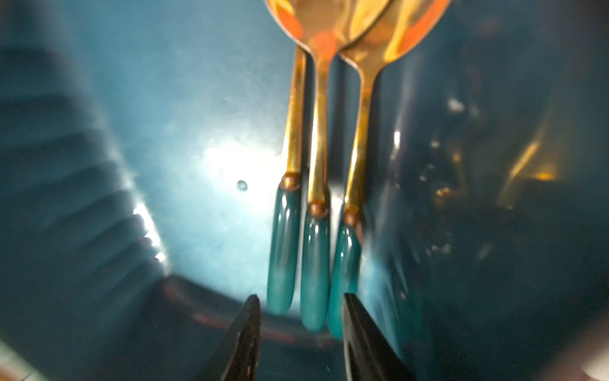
Tell me whether the storage box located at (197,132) is left or right of the end effector.
Left, no doubt.
Give me the range from the camera to the storage box. A rough figure will do.
I'd estimate 10 cm.
